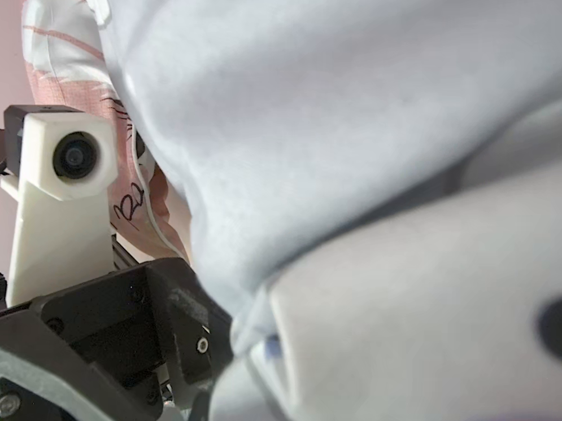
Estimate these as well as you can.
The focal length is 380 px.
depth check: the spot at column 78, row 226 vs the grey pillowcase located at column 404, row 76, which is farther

The spot at column 78, row 226 is further away.

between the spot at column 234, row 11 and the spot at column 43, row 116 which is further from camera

It would be the spot at column 43, row 116.

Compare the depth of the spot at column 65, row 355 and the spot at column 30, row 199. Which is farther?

The spot at column 30, row 199.

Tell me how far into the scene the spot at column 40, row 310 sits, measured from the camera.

Maybe 143 mm.

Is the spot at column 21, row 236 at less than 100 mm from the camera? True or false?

False.

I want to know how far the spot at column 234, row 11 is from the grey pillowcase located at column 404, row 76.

~29 mm

